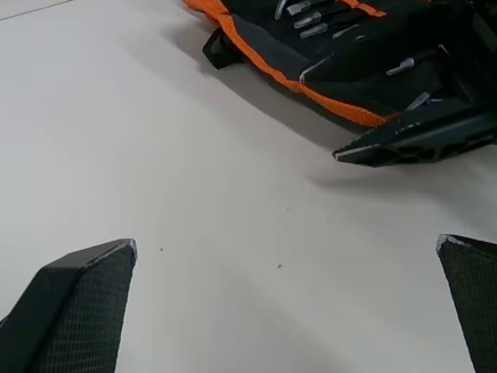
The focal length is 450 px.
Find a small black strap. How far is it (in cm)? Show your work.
Pixel: (220, 49)
Edges: (210, 39), (230, 63)
Size in the image = √((230 − 210)² + (63 − 39)²) = 31 px
Real size ≈ 1.7 cm
Depth = focal length × real size ÷ size in the image = 450 × 1.7 ÷ 31 = 24.7 cm
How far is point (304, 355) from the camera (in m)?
0.146
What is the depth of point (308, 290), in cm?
16.3
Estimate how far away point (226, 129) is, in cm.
21.7
